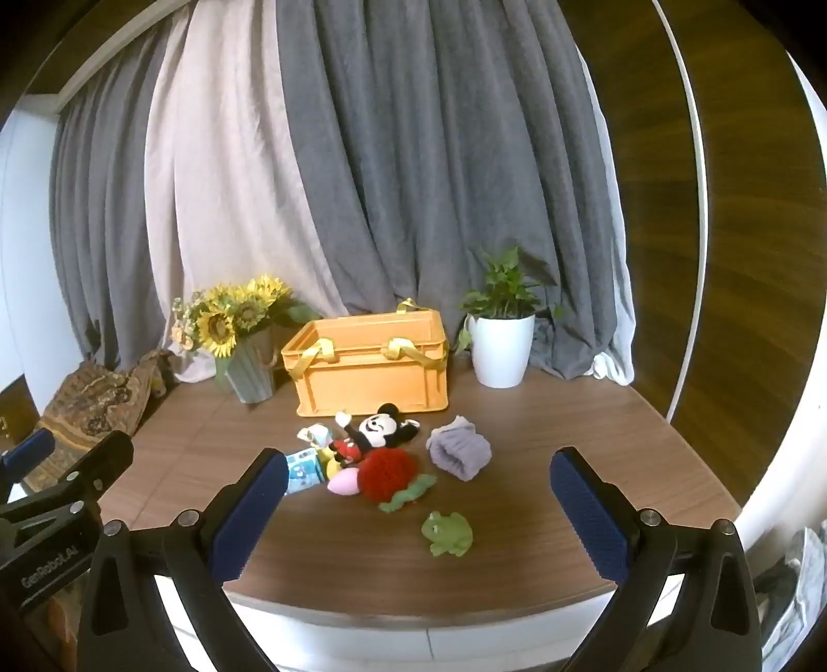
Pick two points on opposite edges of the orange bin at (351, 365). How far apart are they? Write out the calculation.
True size: about 28.6 cm
Opposite edges: (285, 364), (447, 356)
Size in the image = sqrt((447 - 285)^2 + (364 - 356)^2) = 162 px
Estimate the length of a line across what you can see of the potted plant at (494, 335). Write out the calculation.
True size: about 28.7 cm
Opposite edges: (486, 385), (510, 248)
Size in the image = sqrt((510 - 486)^2 + (385 - 248)^2) = 139 px
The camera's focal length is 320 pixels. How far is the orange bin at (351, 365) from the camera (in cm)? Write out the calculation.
Distance from the camera = focal length * true size / size in the image = 320 * 28.6 / 162 = 56.5 cm
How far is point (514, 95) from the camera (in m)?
0.466
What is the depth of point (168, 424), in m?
0.569
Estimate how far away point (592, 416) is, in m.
0.520
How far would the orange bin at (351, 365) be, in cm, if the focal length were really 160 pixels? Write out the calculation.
Distance from the camera = focal length * true size / size in the image = 160 * 28.6 / 162 = 28.2 cm
